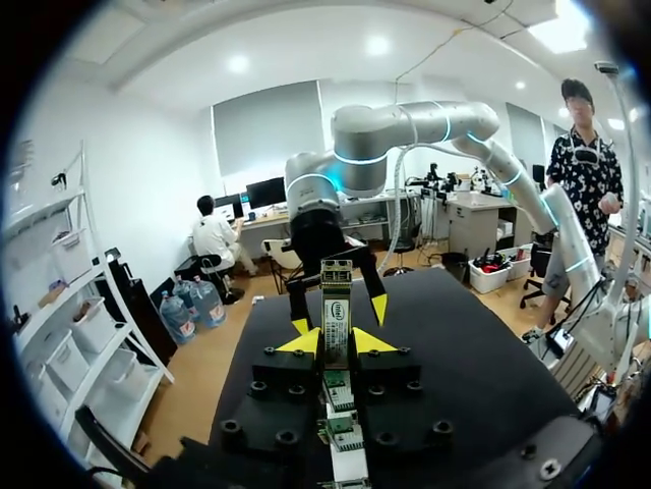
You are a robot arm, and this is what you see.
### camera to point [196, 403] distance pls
about 0.90 metres

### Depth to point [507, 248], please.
about 1.85 metres

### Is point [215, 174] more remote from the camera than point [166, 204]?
yes

